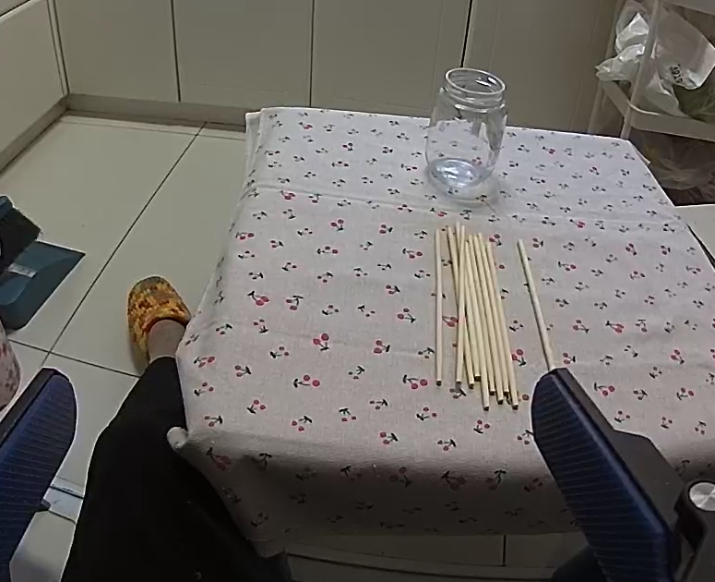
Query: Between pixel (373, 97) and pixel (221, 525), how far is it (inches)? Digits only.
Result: 48.3
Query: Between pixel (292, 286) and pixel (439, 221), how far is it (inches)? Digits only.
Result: 7.2
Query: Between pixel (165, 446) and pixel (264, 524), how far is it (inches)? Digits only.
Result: 3.7
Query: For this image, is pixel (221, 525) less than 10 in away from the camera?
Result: no
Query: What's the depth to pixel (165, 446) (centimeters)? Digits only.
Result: 38.8
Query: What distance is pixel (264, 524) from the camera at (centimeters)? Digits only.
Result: 39.9
